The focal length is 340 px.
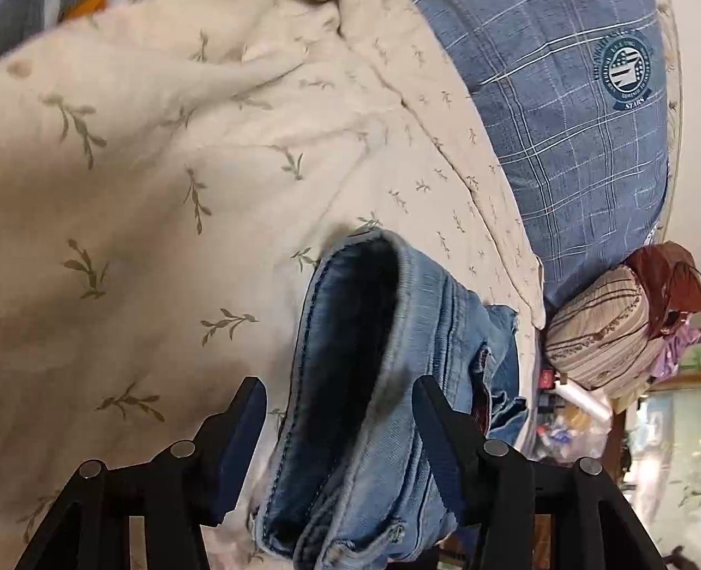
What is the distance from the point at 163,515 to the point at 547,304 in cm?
94.5

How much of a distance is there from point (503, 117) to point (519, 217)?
22.2 cm

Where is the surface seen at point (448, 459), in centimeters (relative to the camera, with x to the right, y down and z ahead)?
(2.8, 4.8, 8.2)

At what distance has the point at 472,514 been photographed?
62 millimetres

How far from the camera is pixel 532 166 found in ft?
1.643

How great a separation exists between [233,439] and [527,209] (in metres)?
0.648

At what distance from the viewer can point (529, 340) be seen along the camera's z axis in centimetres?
61.7

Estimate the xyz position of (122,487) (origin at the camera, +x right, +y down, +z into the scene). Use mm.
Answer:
(-55, 49, 57)

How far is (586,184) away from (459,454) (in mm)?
660

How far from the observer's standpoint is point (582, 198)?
1.782 ft

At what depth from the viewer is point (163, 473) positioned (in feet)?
0.201

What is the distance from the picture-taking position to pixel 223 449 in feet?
0.244

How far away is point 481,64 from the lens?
37.4 cm

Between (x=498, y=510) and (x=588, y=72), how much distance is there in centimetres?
59.4

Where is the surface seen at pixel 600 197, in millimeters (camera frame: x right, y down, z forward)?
(516, -182, 536)

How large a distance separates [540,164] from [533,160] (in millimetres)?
18

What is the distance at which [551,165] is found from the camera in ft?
1.621

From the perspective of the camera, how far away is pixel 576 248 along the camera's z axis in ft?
2.113
